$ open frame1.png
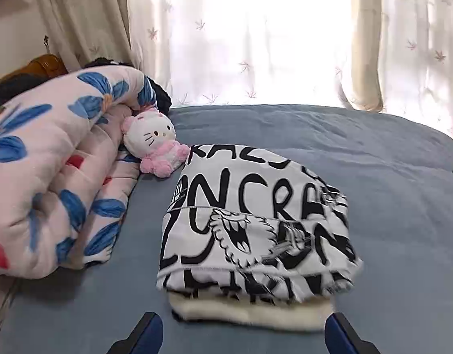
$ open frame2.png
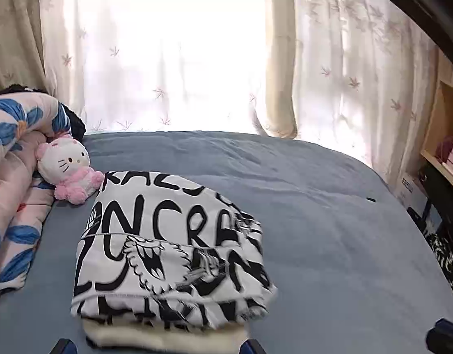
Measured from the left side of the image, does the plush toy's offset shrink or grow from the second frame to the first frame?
Grow.
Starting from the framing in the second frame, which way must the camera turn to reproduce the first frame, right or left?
Left.
